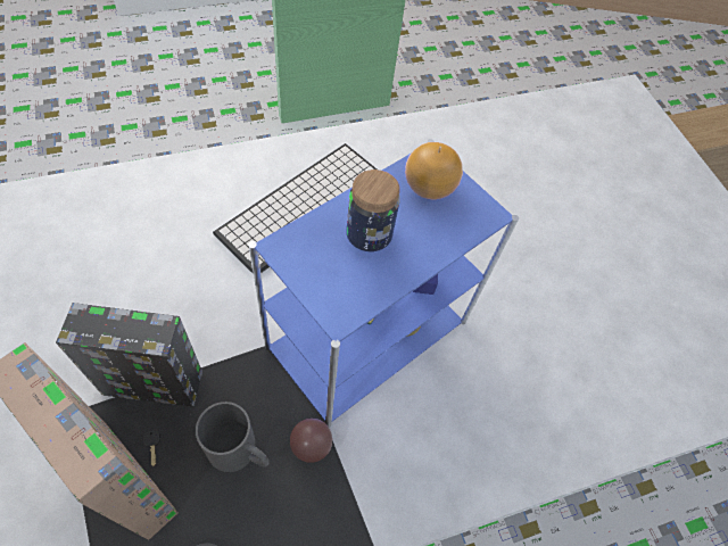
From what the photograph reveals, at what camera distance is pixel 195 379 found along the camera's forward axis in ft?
3.100

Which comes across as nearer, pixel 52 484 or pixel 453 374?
pixel 52 484

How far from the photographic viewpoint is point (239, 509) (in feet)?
2.896

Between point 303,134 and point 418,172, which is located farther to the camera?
point 303,134

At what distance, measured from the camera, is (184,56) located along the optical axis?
2449mm

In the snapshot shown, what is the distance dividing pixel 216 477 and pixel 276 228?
18.56 inches

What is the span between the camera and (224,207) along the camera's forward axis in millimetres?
1174

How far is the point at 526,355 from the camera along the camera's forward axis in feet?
3.464

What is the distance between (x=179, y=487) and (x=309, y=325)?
322mm

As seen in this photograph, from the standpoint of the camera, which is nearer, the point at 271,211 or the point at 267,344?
the point at 267,344

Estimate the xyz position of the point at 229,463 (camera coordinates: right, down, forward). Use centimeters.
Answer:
(-20.0, 28.3, 86.4)

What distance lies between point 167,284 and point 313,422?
392 mm

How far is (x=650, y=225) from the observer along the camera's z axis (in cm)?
123.8

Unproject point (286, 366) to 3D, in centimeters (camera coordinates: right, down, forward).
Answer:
(-13.4, 16.2, 100.2)

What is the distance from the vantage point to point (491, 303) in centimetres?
110.7

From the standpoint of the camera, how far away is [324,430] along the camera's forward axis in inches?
35.29

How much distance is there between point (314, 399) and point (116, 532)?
0.349 metres
